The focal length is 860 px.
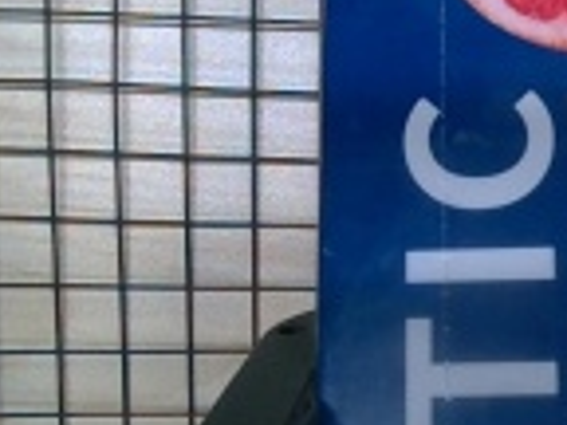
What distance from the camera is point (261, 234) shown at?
0.180 m

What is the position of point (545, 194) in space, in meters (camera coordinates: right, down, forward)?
(0.024, -0.002, 0.077)

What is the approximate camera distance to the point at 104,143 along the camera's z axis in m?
0.185

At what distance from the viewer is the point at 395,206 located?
0.081 meters

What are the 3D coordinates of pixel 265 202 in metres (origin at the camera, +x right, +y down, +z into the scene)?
(-0.003, -0.002, 0.180)

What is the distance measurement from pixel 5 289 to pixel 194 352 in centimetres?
3.9

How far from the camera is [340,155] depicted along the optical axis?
8.3cm

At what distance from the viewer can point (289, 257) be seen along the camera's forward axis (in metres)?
0.179

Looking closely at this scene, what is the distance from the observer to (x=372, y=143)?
83 millimetres

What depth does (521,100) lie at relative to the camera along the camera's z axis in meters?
0.080

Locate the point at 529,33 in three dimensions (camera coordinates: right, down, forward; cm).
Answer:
(2.3, -1.7, 8.1)

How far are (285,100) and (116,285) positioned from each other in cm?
5.1

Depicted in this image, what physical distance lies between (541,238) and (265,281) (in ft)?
0.352

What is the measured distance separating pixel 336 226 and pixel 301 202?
0.098m

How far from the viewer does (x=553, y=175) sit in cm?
7.7

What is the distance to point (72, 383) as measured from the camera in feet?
0.605

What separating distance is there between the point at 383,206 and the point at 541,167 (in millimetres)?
15
